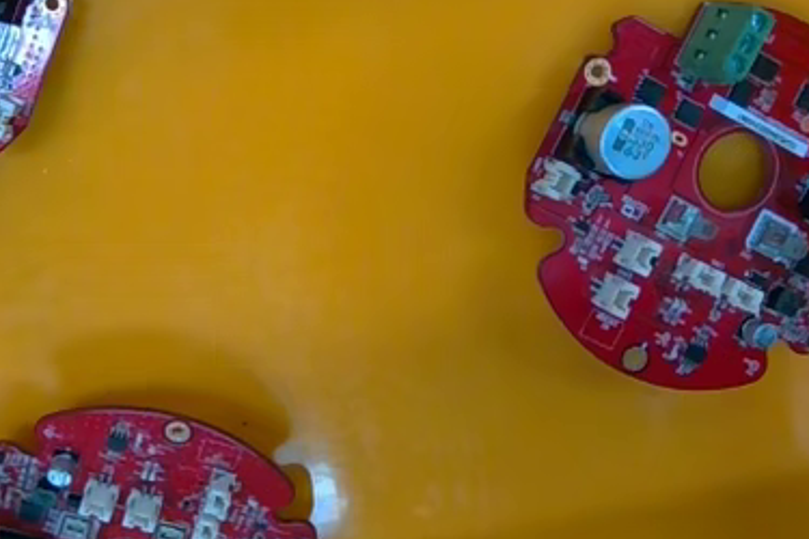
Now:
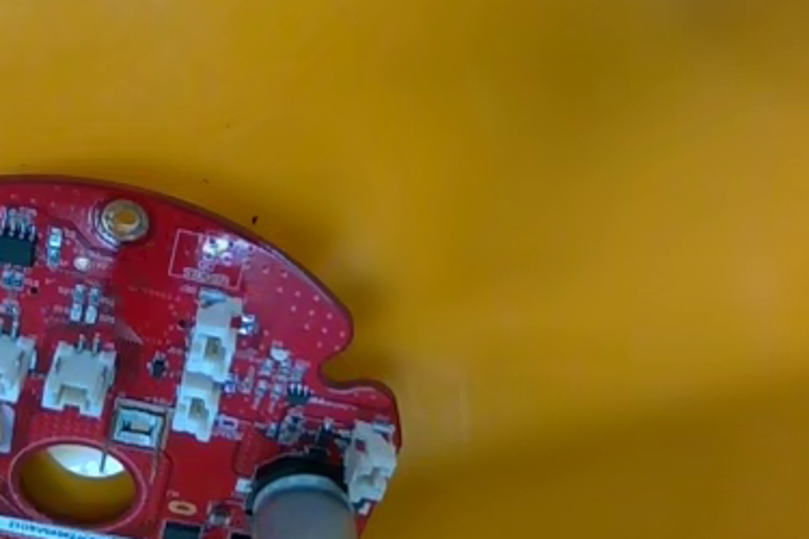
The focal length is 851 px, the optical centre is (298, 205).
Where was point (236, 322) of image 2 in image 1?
[231, 487]
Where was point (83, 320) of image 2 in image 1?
[147, 479]
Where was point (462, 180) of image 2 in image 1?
[361, 410]
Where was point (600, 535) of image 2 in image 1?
out of view
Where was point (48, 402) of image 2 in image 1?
[126, 523]
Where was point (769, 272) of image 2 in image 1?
[535, 469]
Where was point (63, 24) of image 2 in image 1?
[150, 319]
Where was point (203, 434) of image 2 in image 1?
out of view
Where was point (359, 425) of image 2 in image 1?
out of view
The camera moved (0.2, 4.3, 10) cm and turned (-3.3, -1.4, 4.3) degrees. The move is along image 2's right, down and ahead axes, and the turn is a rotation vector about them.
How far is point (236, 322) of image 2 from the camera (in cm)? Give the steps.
In image 1: (231, 487)
Lens distortion: small
With the camera's turn undone = (231, 487) rotated by (3.3, 1.4, -4.3) degrees = (272, 437)
Parallax in y = 437 - 322 = 115 px
Pixels from centre = 437 - 205 = 232 px
Depth = (focal length * move down - pixels from centre * move ahead) / parallax = (851 * 4.3 - 232 * 10) / 115 = (3659.3 - 2320) / 115 = 1339.3 / 115 = 11.6 cm
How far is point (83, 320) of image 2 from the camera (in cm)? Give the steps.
In image 1: (147, 479)
Lens distortion: small
With the camera's turn undone = (147, 479) rotated by (3.3, 1.4, -4.3) degrees = (189, 434)
Parallax in y = 434 - 320 = 114 px
Pixels from centre = 434 - 205 = 229 px
Depth = (focal length * move down - pixels from centre * move ahead) / parallax = (851 * 4.3 - 229 * 10) / 114 = (3659.3 - 2290) / 114 = 1369.3 / 114 = 12.0 cm
